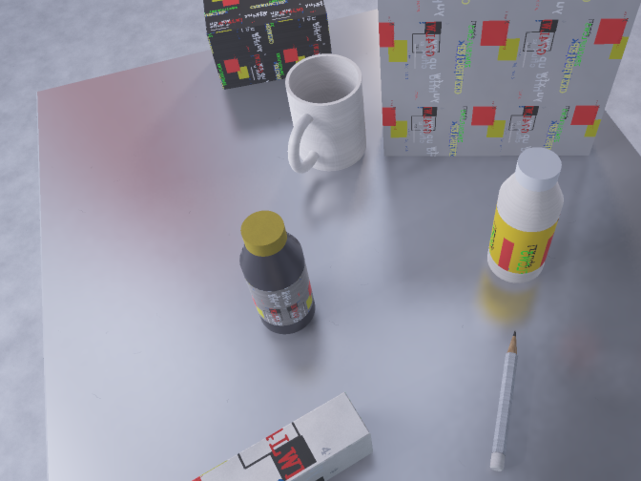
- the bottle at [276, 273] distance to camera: 18.0 in
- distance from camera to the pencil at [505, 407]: 18.1 in
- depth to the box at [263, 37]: 25.9 in
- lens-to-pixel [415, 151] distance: 24.2 in
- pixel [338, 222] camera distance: 23.0 in
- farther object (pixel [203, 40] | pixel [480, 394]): pixel [203, 40]
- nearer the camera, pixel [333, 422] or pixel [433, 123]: pixel [333, 422]
